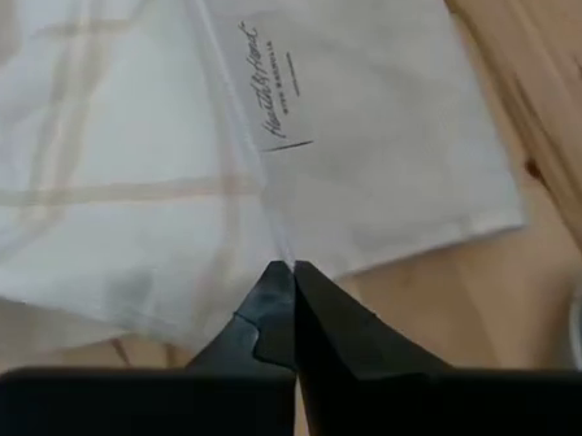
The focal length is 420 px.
Operator: What's the distance to point (x=522, y=187) from the camera position? Use a full sentence.
Robot: By my estimate, point (x=522, y=187) is 0.200 meters from the camera.
Operator: From this vantage point, how far off is point (x=8, y=353)? Use a full sentence.
Robot: The depth of point (x=8, y=353) is 0.177 meters.
Operator: How far is point (x=226, y=48) from where the picture was taken? Use a full sentence.
Robot: By my estimate, point (x=226, y=48) is 0.202 meters from the camera.
Operator: dist point (x=363, y=184) to point (x=226, y=48)? Use a full sentence.
Robot: A string stretched from point (x=363, y=184) to point (x=226, y=48) would measure 0.094 meters.
Operator: Please tell me the depth of point (x=417, y=8) as seen from the camera. Use a full sentence.
Robot: Along the camera's viewing axis, point (x=417, y=8) is 0.216 meters out.
Operator: Say which is more distant from the camera: point (x=3, y=262) or point (x=400, y=91). Use a full sentence.
Robot: Between point (x=3, y=262) and point (x=400, y=91), the one lying at greater depth is point (x=400, y=91).
Operator: Need depth of point (x=363, y=184) from the camera. Use a full sentence.
Robot: In camera coordinates, point (x=363, y=184) has a depth of 0.194 meters.
